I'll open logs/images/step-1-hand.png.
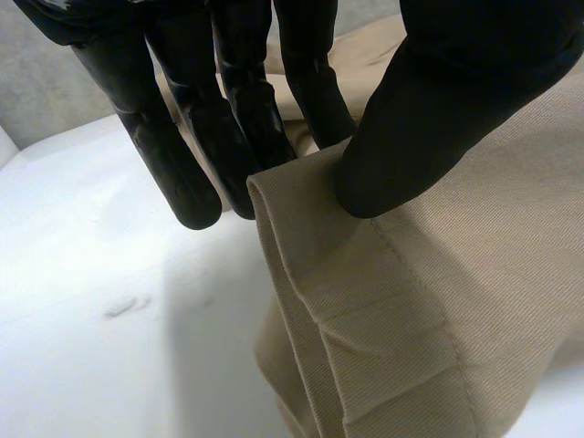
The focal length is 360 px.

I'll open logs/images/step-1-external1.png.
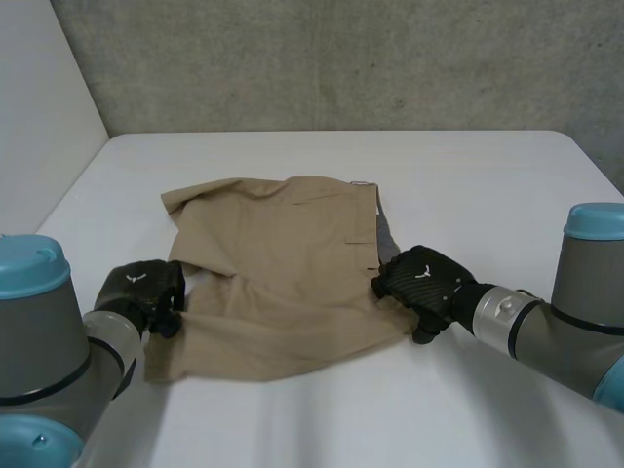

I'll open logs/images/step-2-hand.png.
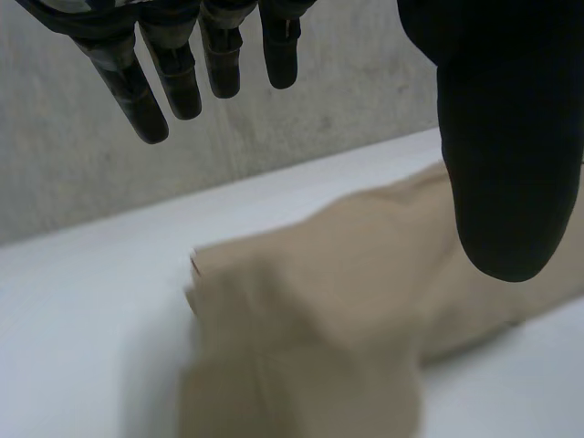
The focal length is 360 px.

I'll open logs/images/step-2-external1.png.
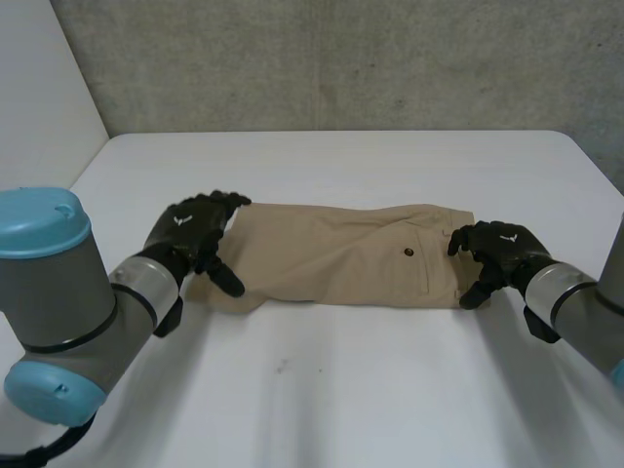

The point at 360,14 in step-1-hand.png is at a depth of 0.69 m.
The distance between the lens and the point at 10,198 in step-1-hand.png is 0.43 m.
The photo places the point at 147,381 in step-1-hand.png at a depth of 0.16 m.
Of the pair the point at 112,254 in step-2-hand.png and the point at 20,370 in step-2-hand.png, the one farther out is the point at 112,254 in step-2-hand.png.
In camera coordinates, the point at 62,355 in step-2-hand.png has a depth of 0.35 m.
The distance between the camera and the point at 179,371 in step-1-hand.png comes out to 0.15 m.
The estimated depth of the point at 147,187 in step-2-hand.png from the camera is 0.64 m.
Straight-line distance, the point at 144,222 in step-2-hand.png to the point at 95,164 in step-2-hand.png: 0.13 m.
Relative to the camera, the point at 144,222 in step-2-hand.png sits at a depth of 0.58 m.
